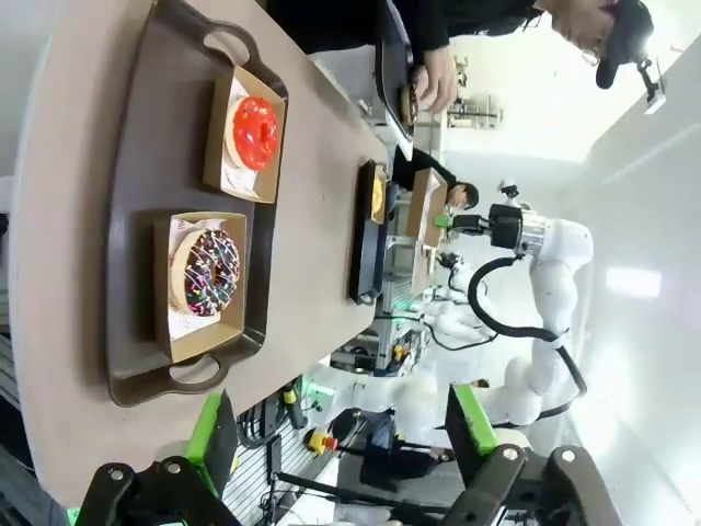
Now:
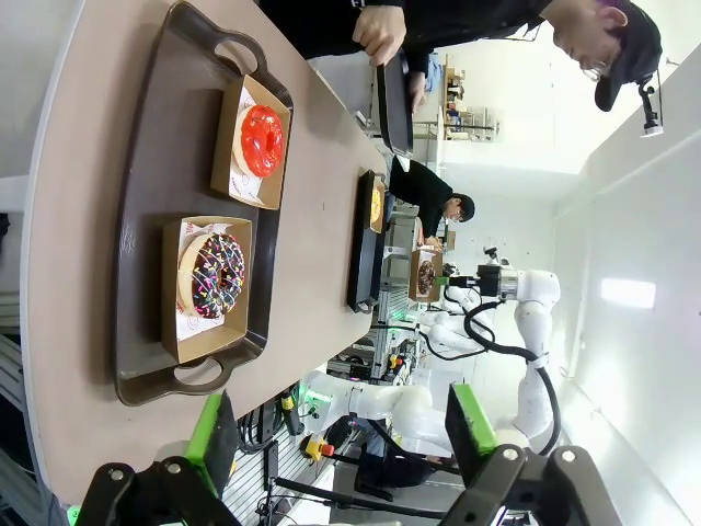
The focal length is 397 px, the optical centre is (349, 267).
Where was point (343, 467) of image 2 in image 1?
[348, 459]
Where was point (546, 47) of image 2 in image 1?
[545, 34]
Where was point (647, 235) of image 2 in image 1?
[652, 223]
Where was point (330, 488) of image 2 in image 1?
[334, 482]
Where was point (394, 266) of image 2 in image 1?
[399, 256]
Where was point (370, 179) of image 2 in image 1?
[371, 168]
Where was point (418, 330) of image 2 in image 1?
[423, 320]
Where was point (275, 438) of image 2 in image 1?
[278, 433]
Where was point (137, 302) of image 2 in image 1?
[129, 302]
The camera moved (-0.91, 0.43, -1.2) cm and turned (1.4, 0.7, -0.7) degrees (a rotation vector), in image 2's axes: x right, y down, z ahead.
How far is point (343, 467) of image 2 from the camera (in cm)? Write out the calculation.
Same point in image 1: (348, 459)
Lens distortion: too large to triangulate
Estimated depth ≈ 374.5 cm
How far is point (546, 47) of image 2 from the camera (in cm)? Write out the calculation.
Same point in image 1: (545, 34)
Lens distortion: too large to triangulate
Estimated depth ≈ 438.0 cm
